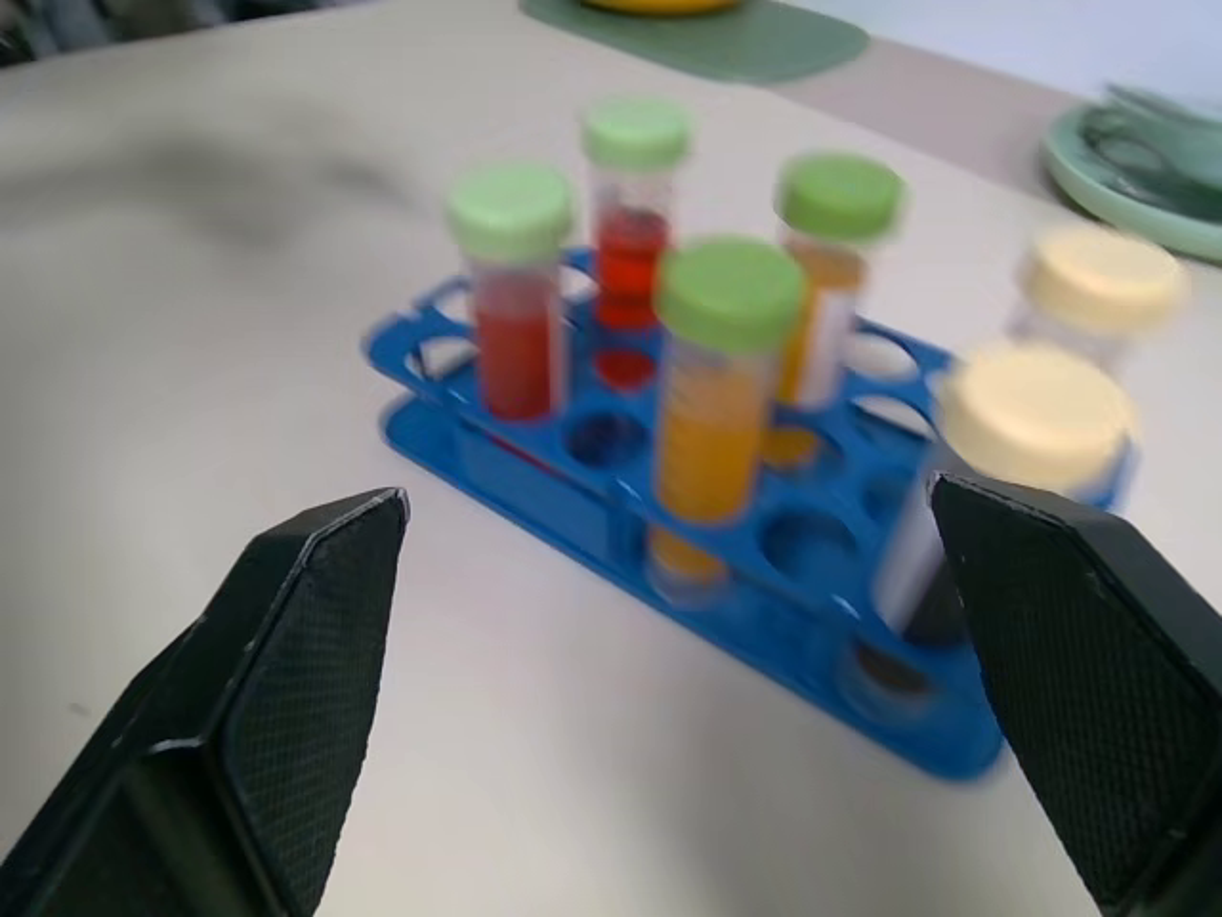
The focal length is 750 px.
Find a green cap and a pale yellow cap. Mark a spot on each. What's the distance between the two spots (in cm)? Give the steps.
Green cap: pixel (732, 295), depth ≈ 16.9 cm
Pale yellow cap: pixel (1037, 419), depth ≈ 13.9 cm
Gap across the image ≈ 6.0 cm
Depth gap = 16.9 - 13.9 = 3.0 cm
Distance = √(gap across the image² + depth gap²) = √(6.0² + 3.0²) = 6.7 cm
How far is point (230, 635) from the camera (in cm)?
6.3
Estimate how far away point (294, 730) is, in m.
0.066
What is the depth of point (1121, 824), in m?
0.065
